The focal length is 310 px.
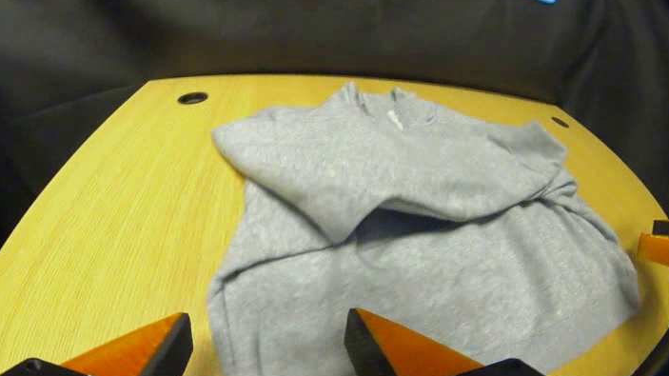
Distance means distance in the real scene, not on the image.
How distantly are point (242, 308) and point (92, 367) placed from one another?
0.398 feet

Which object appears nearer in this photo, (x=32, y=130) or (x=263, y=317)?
(x=263, y=317)

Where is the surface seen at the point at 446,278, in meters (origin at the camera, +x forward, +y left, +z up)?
(0.213, -0.089, -0.076)

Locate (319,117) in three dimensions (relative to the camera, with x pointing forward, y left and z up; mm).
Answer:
(368, 17, 99)

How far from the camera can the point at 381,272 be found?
21.2 centimetres

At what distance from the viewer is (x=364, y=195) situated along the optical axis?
199mm

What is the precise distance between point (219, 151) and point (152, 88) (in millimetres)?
321

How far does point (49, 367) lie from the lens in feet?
0.156

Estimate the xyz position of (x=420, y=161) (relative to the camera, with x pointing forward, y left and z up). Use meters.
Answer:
(0.281, -0.082, 0.028)

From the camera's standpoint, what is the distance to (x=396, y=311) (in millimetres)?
189

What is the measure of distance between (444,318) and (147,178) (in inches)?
12.51

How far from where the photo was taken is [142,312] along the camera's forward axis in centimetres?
16.7

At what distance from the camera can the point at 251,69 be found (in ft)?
1.803

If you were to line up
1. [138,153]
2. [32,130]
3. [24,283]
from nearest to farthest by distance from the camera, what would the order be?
[24,283], [138,153], [32,130]

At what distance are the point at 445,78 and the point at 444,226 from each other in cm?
51.6

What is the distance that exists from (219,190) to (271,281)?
126mm

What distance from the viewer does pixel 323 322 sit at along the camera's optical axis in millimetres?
181

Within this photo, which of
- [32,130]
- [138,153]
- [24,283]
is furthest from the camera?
[32,130]

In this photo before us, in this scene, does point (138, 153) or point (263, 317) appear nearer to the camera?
point (263, 317)

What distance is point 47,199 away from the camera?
0.754ft

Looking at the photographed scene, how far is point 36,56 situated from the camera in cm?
32.5

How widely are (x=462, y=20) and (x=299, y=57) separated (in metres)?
0.386

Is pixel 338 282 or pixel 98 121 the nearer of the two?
pixel 338 282
